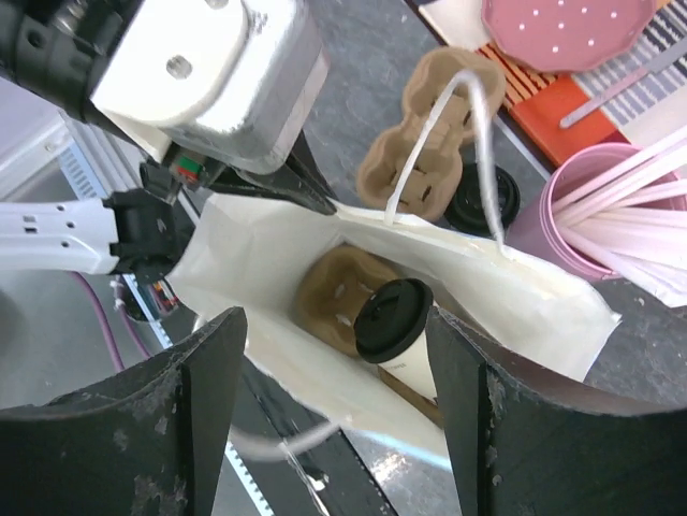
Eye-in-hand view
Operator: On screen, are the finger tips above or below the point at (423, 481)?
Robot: Above
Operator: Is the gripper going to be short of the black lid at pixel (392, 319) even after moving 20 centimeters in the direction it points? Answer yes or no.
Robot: No
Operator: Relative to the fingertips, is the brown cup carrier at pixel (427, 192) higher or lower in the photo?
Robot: Higher
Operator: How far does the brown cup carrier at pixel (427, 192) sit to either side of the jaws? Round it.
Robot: 11 centimeters to the right
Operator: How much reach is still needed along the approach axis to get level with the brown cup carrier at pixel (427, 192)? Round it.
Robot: 30 centimeters
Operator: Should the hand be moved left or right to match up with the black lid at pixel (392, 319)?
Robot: Right
